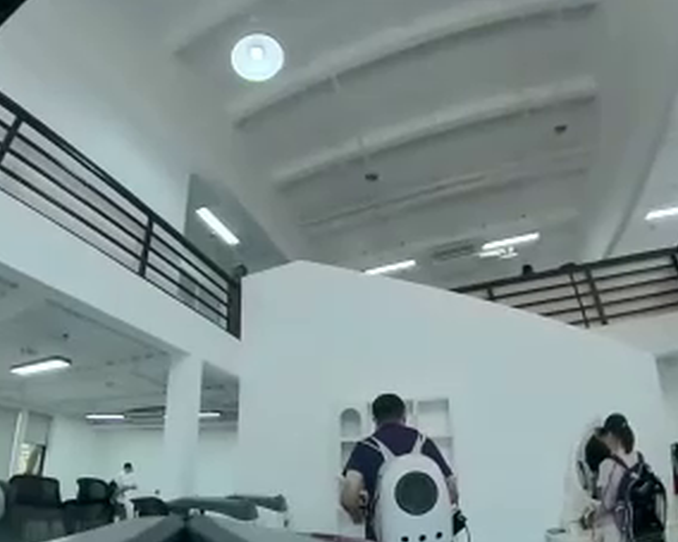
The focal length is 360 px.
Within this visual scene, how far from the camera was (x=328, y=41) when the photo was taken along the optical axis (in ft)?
15.57

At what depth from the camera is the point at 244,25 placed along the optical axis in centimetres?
427.9

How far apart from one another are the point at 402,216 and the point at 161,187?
197.28 inches

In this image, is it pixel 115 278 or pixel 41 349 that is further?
pixel 41 349

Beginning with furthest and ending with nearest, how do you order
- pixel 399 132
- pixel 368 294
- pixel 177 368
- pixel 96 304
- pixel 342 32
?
1. pixel 399 132
2. pixel 342 32
3. pixel 368 294
4. pixel 177 368
5. pixel 96 304

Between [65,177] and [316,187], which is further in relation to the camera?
[316,187]

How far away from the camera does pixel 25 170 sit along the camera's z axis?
1.99 metres

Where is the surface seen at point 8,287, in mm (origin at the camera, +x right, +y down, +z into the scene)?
(-2467, 17, 1985)

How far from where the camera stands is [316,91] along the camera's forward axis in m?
5.34

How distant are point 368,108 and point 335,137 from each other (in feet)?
2.30

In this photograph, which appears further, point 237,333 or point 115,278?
point 237,333

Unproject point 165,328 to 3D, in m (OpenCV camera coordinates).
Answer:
(-1.448, 0.464, 2.794)

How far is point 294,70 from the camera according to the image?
498.6cm

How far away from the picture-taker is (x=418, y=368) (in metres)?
3.28

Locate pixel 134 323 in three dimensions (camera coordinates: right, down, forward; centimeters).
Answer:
(-154.8, 37.3, 244.7)

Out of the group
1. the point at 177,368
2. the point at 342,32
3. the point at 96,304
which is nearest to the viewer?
the point at 96,304

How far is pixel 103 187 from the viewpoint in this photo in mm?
2784

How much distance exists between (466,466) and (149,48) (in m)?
5.57

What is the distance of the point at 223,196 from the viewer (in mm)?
4992

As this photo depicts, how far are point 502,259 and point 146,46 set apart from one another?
775.4 cm

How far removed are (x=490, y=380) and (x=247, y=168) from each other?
14.580 feet

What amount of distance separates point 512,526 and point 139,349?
381.5 cm

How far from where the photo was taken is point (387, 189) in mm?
6965
